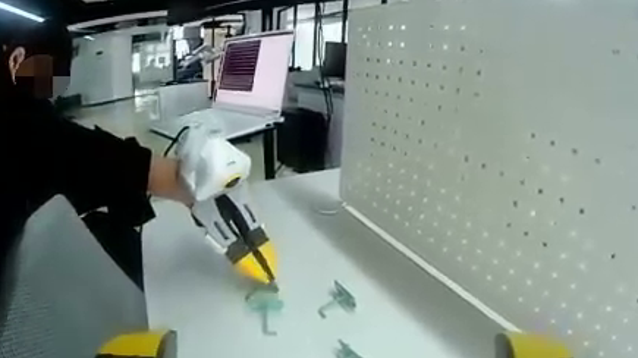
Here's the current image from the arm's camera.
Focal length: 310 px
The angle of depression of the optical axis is 22°.
